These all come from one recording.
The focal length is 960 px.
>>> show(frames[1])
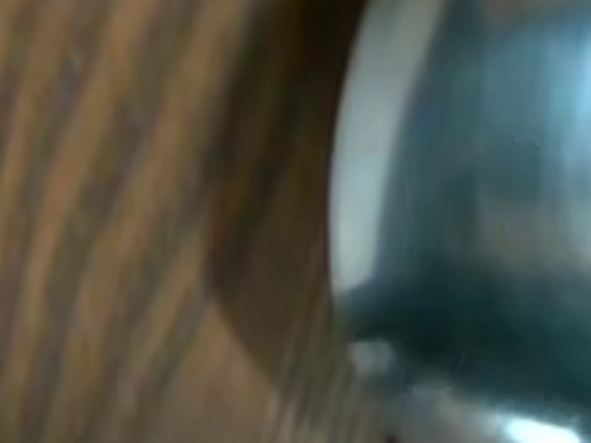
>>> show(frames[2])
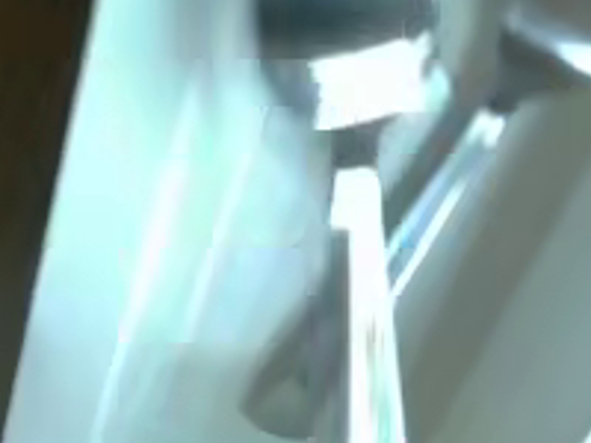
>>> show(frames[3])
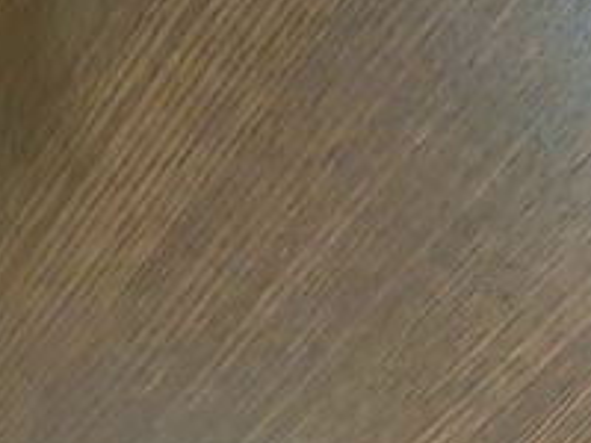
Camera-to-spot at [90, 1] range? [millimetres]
Relative to the camera, the spot at [90, 1] sits at a depth of 196mm.
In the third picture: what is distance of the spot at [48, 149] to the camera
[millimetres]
From where the picture was taken, the spot at [48, 149] is about 209mm away.
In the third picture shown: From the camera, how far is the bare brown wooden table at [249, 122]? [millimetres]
Measured from the camera, the bare brown wooden table at [249, 122] is 207mm away.
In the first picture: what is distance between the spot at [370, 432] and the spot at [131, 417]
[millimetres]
The actual distance between the spot at [370, 432] and the spot at [131, 417] is close to 22mm.
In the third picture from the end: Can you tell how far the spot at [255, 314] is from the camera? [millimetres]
The range from the camera to the spot at [255, 314] is 85mm.
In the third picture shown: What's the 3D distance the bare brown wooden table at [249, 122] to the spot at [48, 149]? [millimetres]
The vector from the bare brown wooden table at [249, 122] to the spot at [48, 149] has a length of 44mm.
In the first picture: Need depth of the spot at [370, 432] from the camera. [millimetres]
The estimated depth of the spot at [370, 432] from the camera is 90mm.
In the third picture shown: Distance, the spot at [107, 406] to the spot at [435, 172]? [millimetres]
The 3D distance between the spot at [107, 406] and the spot at [435, 172] comes to 99mm.
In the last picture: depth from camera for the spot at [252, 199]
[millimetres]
The camera's distance to the spot at [252, 199] comes out to 215mm.
